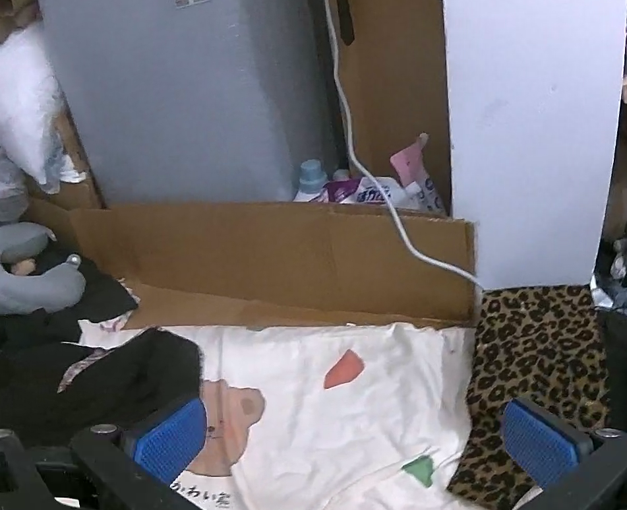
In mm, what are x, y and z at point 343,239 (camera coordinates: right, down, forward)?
(50, -26, 855)

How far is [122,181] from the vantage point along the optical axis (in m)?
1.048

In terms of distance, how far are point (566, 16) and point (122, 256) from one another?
1.027m

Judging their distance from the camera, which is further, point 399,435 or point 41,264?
point 41,264

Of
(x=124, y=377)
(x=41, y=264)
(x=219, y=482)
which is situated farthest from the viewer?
(x=41, y=264)

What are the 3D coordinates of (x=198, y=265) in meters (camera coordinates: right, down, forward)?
(-0.244, 0.020, 1.045)

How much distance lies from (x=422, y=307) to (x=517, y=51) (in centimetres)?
47.4

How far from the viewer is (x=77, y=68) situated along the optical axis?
2.931 ft

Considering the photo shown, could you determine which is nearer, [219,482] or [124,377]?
[219,482]

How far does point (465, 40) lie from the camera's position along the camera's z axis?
1.924ft

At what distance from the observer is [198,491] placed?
2.242 ft

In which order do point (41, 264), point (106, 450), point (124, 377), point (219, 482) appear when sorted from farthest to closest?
point (41, 264) > point (124, 377) > point (219, 482) > point (106, 450)

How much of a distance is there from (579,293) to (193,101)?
750 millimetres

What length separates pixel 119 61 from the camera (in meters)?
0.855

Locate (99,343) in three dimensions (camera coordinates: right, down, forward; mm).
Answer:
(-443, 174, 954)

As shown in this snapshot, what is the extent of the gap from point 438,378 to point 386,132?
1.770 feet

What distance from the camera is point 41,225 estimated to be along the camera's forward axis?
1.114m

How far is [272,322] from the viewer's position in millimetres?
969

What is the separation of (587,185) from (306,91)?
0.573m

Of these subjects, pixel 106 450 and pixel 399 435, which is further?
pixel 399 435

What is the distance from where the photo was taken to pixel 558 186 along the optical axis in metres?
0.673

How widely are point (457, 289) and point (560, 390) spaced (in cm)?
26.0

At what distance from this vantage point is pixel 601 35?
20.49 inches
